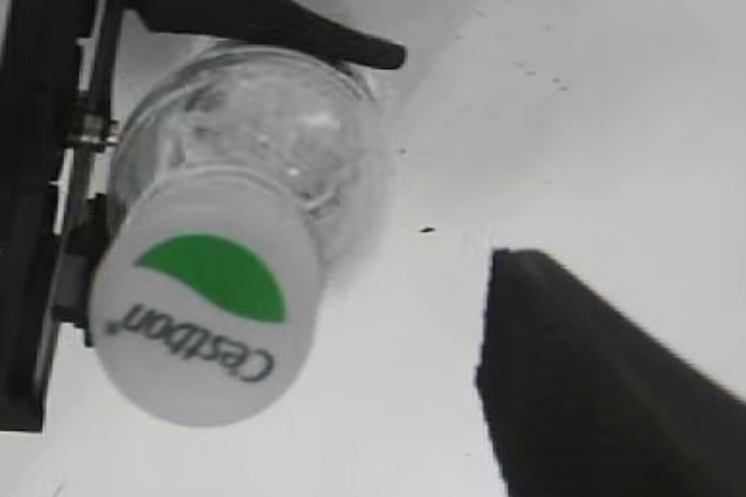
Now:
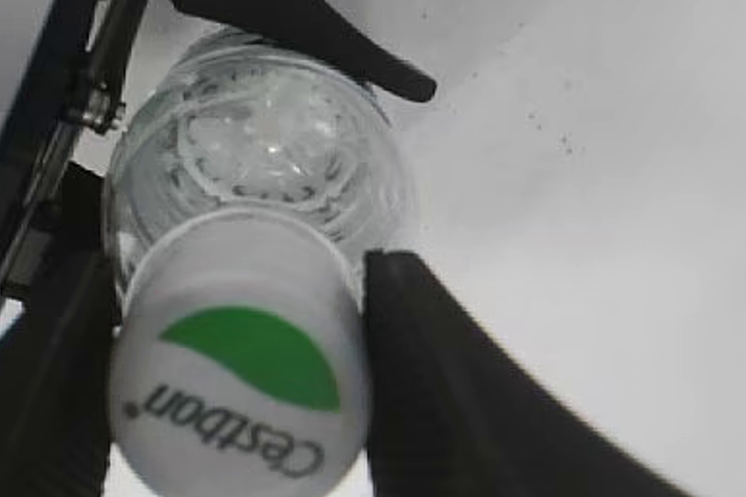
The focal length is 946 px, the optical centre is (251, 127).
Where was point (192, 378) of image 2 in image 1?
[162, 297]
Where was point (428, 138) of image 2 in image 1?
[420, 105]
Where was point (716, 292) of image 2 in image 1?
[732, 195]
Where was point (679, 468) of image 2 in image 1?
[738, 371]
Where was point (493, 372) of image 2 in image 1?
on the gripper
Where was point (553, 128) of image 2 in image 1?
[541, 72]
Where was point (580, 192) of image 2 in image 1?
[580, 126]
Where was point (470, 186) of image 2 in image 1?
[476, 141]
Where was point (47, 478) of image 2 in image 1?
on the gripper
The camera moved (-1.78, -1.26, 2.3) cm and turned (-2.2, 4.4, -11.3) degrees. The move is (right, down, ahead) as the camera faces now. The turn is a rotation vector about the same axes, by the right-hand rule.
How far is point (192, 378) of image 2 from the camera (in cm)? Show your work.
Same point in image 1: (162, 297)
Lens distortion: small
With the camera's turn undone = (162, 297) rotated by (2.2, -4.4, 11.3) degrees = (61, 234)
Disparity in y = 234 − 378 = -144 px
Pixels from centre = 234 − 127 = 107 px
Depth = (focal length × move down − pixels from centre × move ahead) / disparity = (946 × (-1.26) − 107 × 2.3) / (-144) = (-1191.96 − 246.1) / (-144) = -1438.06 / (-144) = 10.0 cm
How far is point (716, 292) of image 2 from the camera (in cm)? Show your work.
Same point in image 1: (732, 195)
Lens distortion: small
With the camera's turn undone = (732, 195) rotated by (2.2, -4.4, 11.3) degrees = (625, 239)
Disparity in x = 625 − 716 = -91 px
Pixels from centre = 625 − 251 = 374 px
Depth = (focal length × move right − pixels from centre × move ahead) / disparity = (946 × (-1.78) − 374 × 2.3) / (-91) = (-1683.88 − 860.2) / (-91) = -2544.08 / (-91) = 28.0 cm
